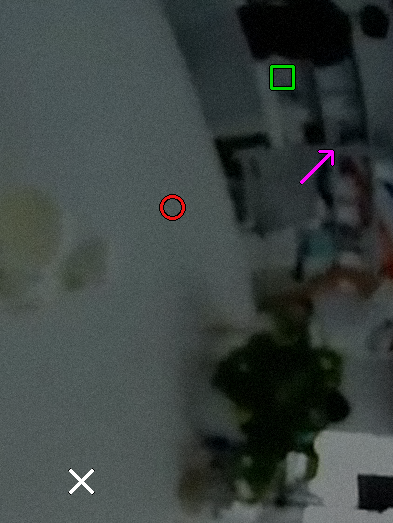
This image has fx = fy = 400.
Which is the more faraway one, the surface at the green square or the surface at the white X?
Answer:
The surface at the green square.
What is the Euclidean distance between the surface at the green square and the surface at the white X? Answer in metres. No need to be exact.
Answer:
About 4.9 meters.
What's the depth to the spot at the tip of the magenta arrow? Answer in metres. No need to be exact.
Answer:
About 4.8 meters.
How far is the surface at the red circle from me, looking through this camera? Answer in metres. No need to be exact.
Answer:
About 0.8 meters.
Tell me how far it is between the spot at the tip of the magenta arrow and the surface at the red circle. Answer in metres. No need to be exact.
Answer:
About 4.6 meters.
